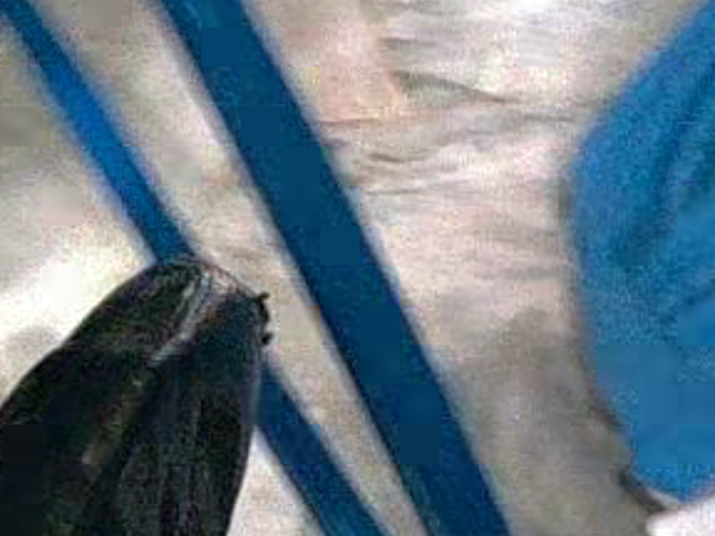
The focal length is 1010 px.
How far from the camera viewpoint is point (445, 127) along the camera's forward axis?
116.2 cm

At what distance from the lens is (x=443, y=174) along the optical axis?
113.0 centimetres

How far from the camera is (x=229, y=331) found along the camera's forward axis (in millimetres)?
93

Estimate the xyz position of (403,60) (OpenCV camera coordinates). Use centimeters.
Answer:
(5.8, -24.4, 118.5)

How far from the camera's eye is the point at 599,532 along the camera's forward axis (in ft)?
3.258

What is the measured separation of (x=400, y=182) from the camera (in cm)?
110.2

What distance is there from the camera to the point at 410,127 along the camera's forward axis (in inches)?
44.97

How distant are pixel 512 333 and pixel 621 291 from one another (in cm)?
19.7

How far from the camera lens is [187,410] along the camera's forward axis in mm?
82

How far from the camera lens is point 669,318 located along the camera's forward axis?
823mm

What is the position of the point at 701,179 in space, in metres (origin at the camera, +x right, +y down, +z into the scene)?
(0.291, -0.075, 0.812)

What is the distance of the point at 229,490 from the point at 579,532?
95.4 cm

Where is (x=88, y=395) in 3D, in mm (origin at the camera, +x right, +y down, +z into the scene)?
(-19, 9, 76)

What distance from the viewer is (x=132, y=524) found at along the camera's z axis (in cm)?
7.3
